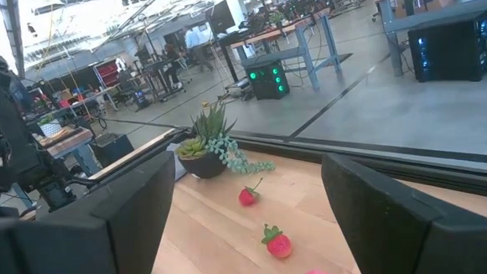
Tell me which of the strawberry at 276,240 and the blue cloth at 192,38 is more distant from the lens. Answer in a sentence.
Of the strawberry at 276,240 and the blue cloth at 192,38, the one sitting further away is the blue cloth.
